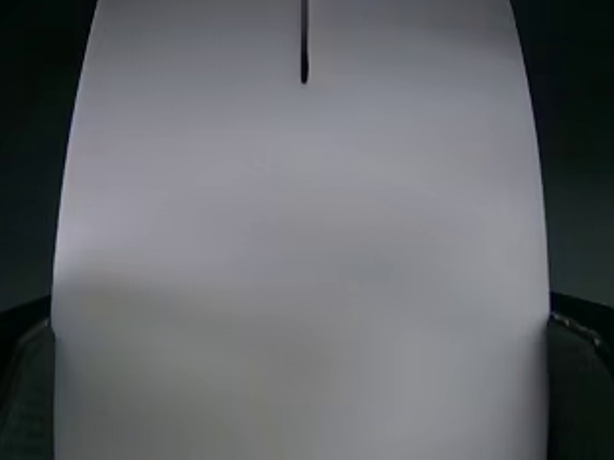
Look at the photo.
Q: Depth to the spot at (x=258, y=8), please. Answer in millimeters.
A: 94mm.
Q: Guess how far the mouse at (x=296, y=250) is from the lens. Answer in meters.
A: 0.083m.
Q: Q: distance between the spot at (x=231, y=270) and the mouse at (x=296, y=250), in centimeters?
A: 0.7cm.
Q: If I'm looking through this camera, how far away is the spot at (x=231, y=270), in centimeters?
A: 8.2cm.
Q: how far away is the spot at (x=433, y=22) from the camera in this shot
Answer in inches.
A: 3.8in.
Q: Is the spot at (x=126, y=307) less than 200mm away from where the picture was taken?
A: Yes.
